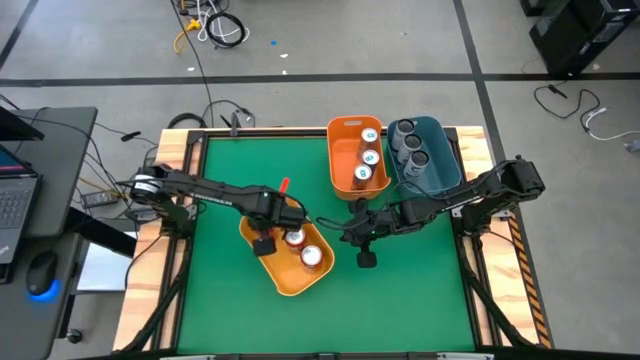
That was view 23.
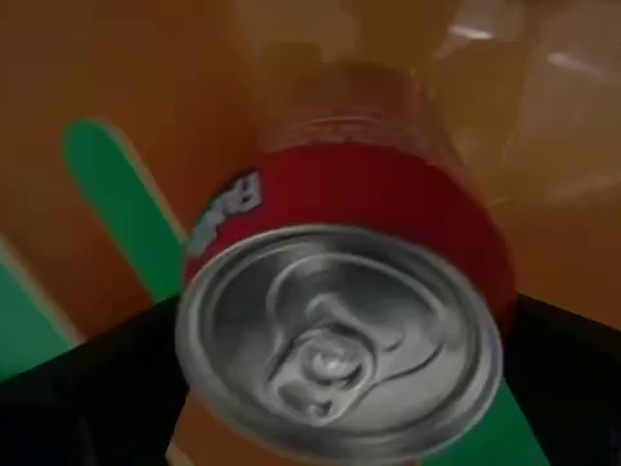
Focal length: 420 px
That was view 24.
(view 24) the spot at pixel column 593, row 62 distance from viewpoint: 15.6 centimeters
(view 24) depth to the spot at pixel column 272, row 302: 7.8 centimeters
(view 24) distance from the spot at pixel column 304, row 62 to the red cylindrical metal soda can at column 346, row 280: 12.3 centimeters
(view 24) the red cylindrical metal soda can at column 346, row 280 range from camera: 7.4 centimeters
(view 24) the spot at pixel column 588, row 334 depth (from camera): 7.7 centimeters
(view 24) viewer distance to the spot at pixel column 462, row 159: 17.9 centimeters
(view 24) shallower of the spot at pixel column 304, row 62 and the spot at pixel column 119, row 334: the spot at pixel column 119, row 334
